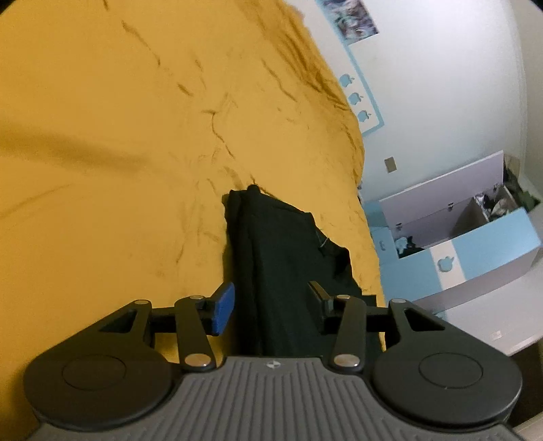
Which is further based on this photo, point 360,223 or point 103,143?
point 360,223

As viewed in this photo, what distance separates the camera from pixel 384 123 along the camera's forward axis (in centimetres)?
189.3

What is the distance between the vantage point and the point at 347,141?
1.612 meters

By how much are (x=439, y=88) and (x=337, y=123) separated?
1.088 metres

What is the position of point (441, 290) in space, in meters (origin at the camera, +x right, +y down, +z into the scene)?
(1.314, 0.512, 1.586)

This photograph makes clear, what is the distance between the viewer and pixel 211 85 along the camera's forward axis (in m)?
0.324

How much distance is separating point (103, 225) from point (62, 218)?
2.8cm

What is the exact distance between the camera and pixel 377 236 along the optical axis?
2.252 metres

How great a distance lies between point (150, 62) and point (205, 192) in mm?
163

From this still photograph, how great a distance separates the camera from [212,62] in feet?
1.153

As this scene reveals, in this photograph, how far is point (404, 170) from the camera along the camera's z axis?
2.216 meters

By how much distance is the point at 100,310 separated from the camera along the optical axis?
10.3 centimetres

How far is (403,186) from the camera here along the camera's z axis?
2348mm

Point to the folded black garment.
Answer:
[281, 258]

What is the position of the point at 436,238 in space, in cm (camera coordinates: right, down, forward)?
(177.7, 15.3, 228.8)

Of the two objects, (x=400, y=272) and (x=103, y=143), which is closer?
(x=103, y=143)

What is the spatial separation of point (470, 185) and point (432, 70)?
1056 mm

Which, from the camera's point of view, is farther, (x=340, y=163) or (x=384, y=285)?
(x=384, y=285)
